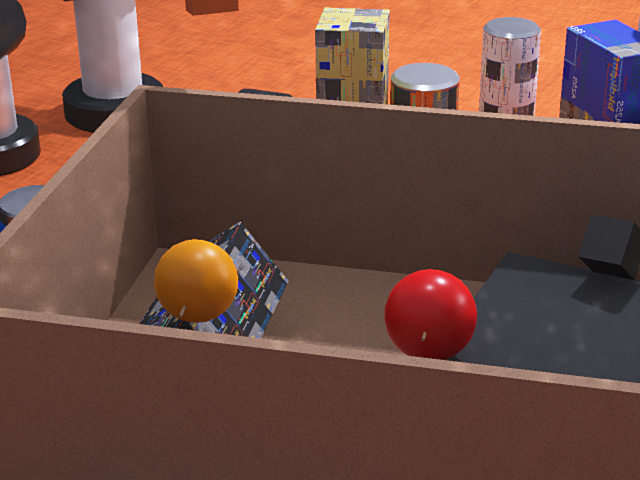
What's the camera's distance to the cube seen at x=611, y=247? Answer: around 103.3 cm
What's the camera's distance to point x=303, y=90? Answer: around 161.1 cm
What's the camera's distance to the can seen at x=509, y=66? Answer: around 144.6 cm
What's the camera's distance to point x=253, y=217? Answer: around 121.0 cm
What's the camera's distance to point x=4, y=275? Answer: around 92.1 cm
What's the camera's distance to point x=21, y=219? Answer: around 94.9 cm
